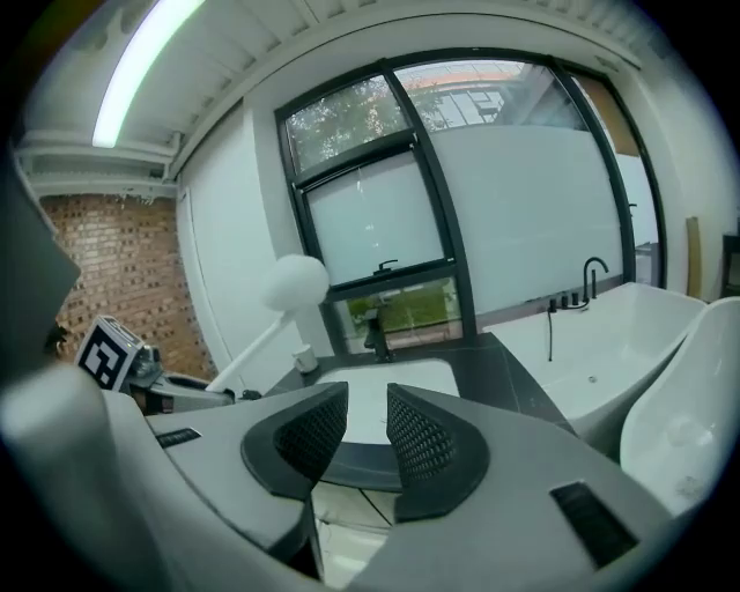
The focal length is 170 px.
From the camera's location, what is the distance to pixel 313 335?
1207mm

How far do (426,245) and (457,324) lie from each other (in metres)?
0.640

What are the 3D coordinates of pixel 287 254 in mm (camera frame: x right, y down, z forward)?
(-541, -285, 1110)

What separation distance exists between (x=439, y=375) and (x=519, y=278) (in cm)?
113.0

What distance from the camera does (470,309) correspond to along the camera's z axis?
1.120 meters

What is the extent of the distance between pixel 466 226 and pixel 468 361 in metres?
0.973

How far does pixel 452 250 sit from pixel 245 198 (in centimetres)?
146.9

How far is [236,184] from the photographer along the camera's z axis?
3.209 ft

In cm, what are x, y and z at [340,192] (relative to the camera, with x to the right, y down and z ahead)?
(-20.5, -80.1, 121.8)

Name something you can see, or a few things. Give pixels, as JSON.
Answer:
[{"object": "brush", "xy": [295, 283]}]

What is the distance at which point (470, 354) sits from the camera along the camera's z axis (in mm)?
548

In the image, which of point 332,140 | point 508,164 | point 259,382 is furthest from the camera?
point 259,382

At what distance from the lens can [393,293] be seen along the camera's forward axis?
1.311 m

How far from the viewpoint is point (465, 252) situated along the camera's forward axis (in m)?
1.049

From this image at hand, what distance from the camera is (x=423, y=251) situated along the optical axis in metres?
1.185

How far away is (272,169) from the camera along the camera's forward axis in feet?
3.437

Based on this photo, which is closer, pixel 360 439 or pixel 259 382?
pixel 360 439

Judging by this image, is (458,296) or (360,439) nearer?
(360,439)
